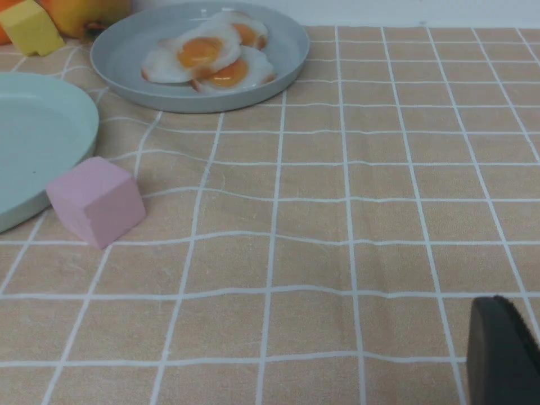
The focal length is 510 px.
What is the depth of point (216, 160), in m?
0.391
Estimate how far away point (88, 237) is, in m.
0.318
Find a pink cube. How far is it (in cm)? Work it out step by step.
Position in the image: (96, 202)
Edges: (75, 166), (121, 235)
Span in the image = sqrt((121 - 75)^2 + (235 - 166)^2) = 83 px
True span: about 5.1 cm
Distance = focal length * true span / span in the image = 510 * 5.1 / 83 = 31.3 cm
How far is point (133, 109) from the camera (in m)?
0.432
